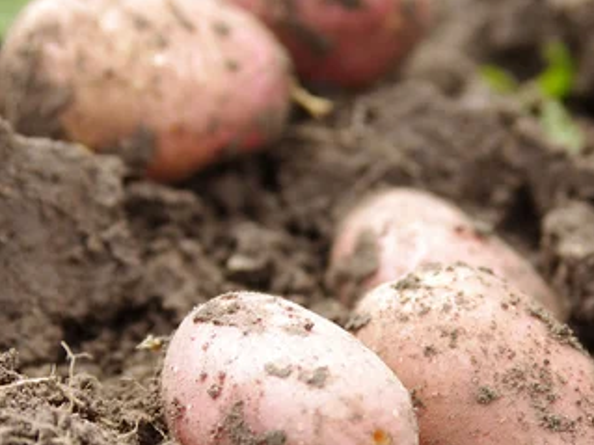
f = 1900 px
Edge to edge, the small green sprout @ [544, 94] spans 21 millimeters.
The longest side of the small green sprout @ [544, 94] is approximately 40 millimeters.
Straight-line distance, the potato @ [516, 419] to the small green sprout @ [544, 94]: 226 millimeters.
